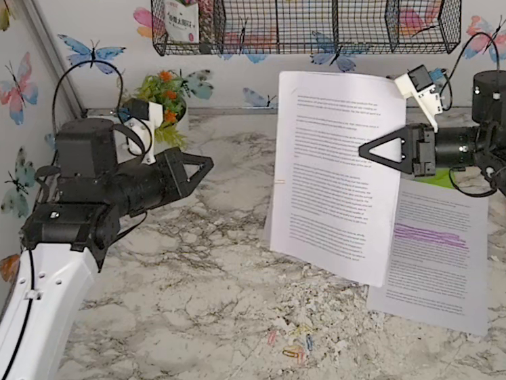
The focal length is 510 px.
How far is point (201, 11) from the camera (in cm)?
90.8
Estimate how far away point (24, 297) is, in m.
0.47
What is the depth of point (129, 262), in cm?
98.2
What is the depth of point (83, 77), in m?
1.18
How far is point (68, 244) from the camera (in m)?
0.51
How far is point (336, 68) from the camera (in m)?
1.18
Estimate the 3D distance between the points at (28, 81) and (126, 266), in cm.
45.0
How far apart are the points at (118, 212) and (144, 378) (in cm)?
40.4
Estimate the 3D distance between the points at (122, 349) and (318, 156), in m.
0.48
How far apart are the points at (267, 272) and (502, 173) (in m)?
0.51
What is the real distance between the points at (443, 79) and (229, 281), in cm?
53.5
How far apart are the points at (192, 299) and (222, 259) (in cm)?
9.5
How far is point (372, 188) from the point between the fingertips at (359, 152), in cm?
5.5
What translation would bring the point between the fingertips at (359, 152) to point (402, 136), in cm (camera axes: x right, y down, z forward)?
5.6, -2.1, -3.1
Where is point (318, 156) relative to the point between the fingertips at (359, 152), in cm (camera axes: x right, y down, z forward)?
-5.6, 0.5, 5.2
